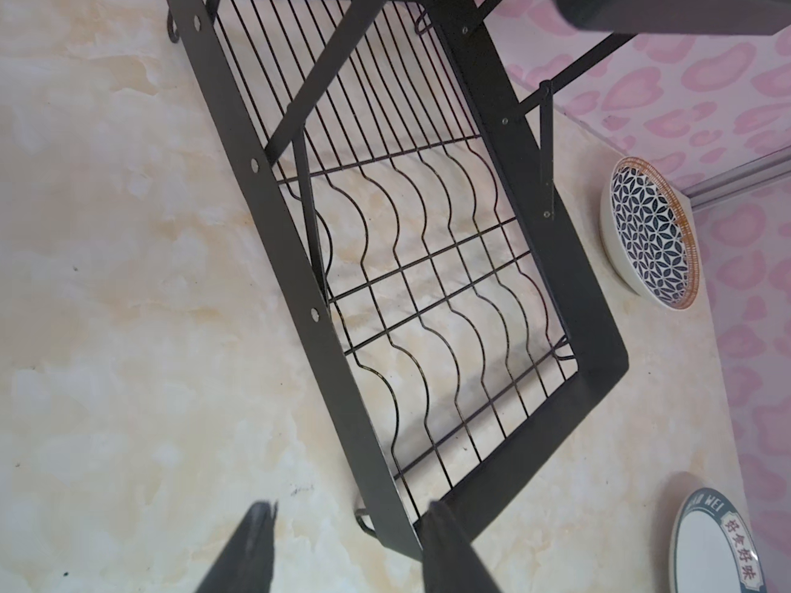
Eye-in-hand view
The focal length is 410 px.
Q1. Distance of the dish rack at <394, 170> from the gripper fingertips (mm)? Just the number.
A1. 323

